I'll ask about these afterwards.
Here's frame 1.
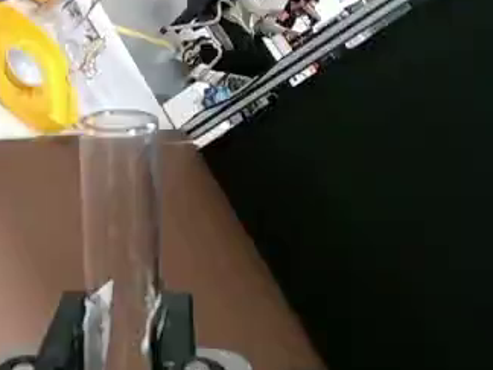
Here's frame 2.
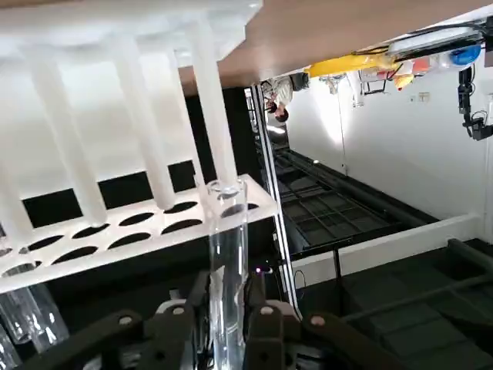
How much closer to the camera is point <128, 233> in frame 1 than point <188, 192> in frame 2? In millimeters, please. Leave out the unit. 75
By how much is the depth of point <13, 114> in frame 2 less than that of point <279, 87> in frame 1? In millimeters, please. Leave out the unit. 1179
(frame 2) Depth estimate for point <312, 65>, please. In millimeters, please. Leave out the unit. 710
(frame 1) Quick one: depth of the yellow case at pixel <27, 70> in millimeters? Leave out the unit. 788
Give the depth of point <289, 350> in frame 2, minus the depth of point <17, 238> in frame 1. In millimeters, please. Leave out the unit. -553
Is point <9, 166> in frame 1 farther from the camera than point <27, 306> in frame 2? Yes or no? Yes.
